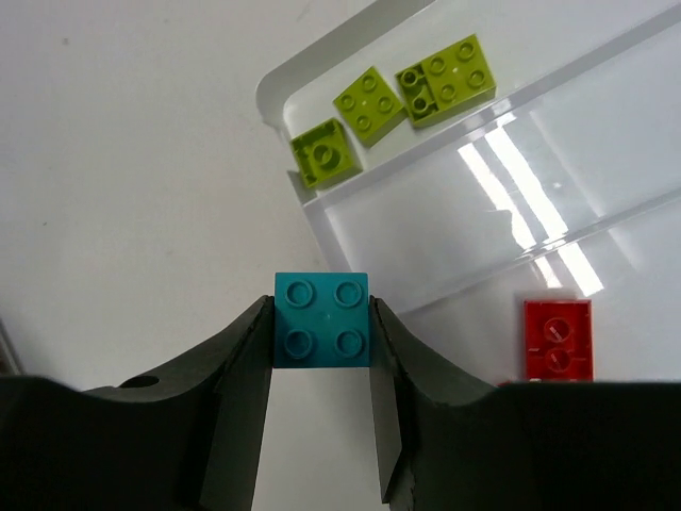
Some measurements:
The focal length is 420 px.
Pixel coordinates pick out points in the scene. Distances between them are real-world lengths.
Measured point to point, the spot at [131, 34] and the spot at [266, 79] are 15 cm apart.
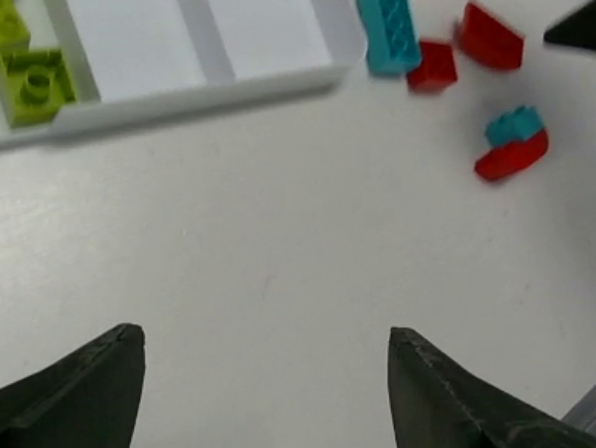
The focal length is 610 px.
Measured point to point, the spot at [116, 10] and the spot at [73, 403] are 31 cm apart.
